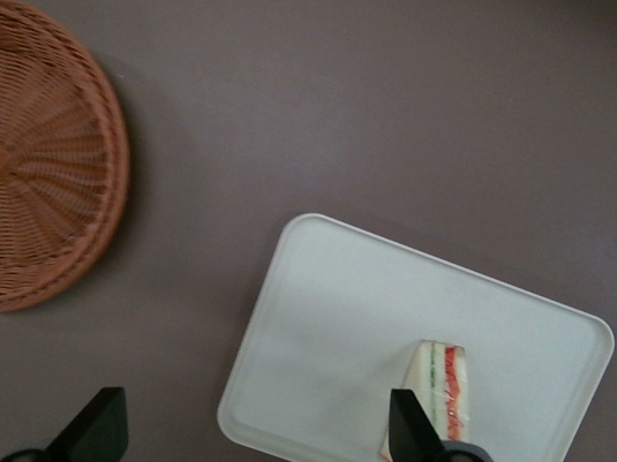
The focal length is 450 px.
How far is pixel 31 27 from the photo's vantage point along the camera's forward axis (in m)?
0.397

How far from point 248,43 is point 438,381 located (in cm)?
39.1

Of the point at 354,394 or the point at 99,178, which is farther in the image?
the point at 354,394

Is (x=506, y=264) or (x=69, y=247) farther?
(x=506, y=264)

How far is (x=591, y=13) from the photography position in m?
0.468

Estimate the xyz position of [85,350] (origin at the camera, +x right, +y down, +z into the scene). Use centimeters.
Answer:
(-24.3, 13.1, 47.2)

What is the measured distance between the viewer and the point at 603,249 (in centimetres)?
48.2

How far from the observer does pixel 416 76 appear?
467mm

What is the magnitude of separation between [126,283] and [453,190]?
0.360 metres

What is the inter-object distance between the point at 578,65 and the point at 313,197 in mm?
302

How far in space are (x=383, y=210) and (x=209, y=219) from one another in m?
0.183

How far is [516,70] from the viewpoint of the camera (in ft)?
1.539

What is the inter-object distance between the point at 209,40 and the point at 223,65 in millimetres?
28

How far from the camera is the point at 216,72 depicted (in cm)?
46.0

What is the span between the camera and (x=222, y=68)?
460 millimetres

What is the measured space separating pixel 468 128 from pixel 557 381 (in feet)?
0.959

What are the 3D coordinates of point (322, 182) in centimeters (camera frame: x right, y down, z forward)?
(1.4, -5.0, 47.1)

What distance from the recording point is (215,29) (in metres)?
0.458

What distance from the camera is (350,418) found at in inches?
19.06

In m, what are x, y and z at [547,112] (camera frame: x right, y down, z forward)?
(0.246, -0.122, 0.472)
